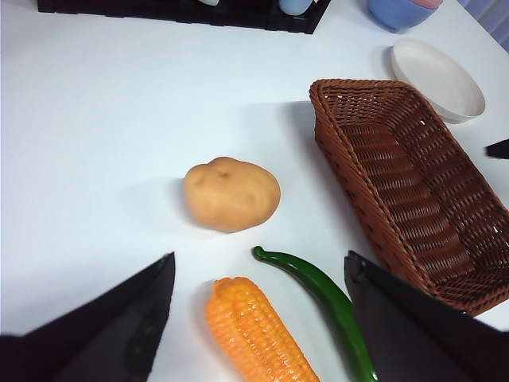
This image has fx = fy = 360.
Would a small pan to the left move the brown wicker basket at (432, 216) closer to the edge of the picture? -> yes
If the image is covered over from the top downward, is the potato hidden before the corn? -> yes
